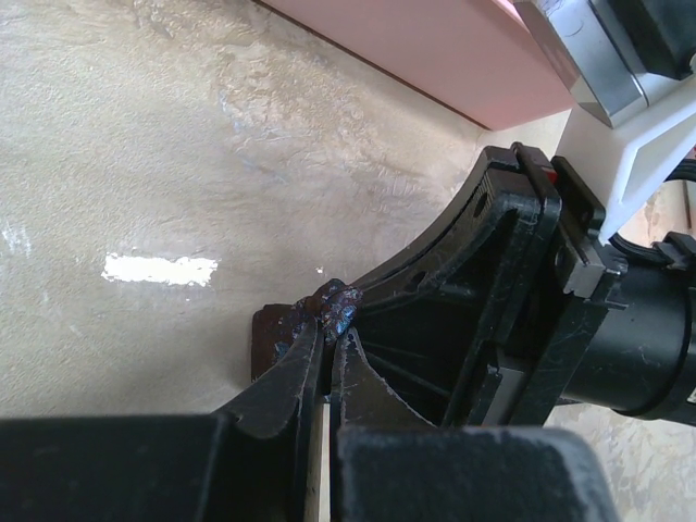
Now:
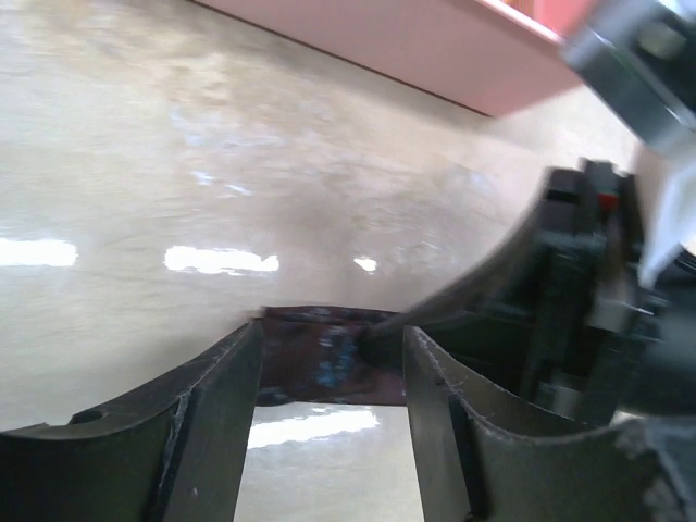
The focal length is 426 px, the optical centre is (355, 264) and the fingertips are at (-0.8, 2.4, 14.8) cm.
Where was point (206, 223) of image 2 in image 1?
[248, 208]
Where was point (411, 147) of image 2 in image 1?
[425, 151]
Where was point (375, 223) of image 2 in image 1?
[396, 220]
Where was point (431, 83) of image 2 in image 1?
[442, 92]
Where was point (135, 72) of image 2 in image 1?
[185, 53]
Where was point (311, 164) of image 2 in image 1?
[342, 159]
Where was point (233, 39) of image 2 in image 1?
[273, 33]
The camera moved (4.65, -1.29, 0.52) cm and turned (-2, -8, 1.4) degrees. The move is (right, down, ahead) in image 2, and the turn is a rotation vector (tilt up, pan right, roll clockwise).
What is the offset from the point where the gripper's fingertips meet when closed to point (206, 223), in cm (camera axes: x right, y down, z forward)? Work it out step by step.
Same point in image 1: (248, 208)
Lens distortion: small
Without the rotation = (248, 208) rotated by (2, 8, -1.4) degrees = (308, 196)
Disparity in x = 308 - 206 = 102 px
Pixels from centre = 308 - 355 = -47 px
Depth = (focal length · move right - pixels from centre · move ahead) / disparity = (426 · 4.65 - (-47) · 0.52) / 102 = (1980.9 - (-24.44)) / 102 = 2005.34 / 102 = 19.7 cm
Right of the camera = (x - centre x) · depth / focal length = (206 - 355) · 19.7 / 426 = -6.9 cm
Down from the camera = (y - centre y) · depth / focal length = (223 - 264) · 19.7 / 426 = -1.9 cm
From the fingertips = (right, down, depth) - fingertips = (-6.9, -1.9, 19.7) - (-0.8, 2.4, 14.8) = (-6.1, -4.3, 4.9) cm
Between the fingers? no
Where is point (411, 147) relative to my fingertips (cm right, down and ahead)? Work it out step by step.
Same point in image 1: (425, 151)
Lens distortion: small
Without the rotation = (425, 151) rotated by (2, 8, -1.4) degrees = (486, 128)
Disparity in x = 486 - 411 = 75 px
Pixels from centre = 486 - 355 = 131 px
Depth = (focal length · move right - pixels from centre · move ahead) / disparity = (426 · 4.65 - 131 · 0.52) / 75 = (1980.9 - 68.12) / 75 = 1912.78 / 75 = 25.5 cm
Right of the camera = (x - centre x) · depth / focal length = (411 - 355) · 25.5 / 426 = 3.4 cm
Down from the camera = (y - centre y) · depth / focal length = (147 - 264) · 25.5 / 426 = -7.0 cm
From the fingertips = (right, down, depth) - fingertips = (3.4, -7.0, 25.5) - (-0.8, 2.4, 14.8) = (4.2, -9.4, 10.7) cm
Between the fingers? no
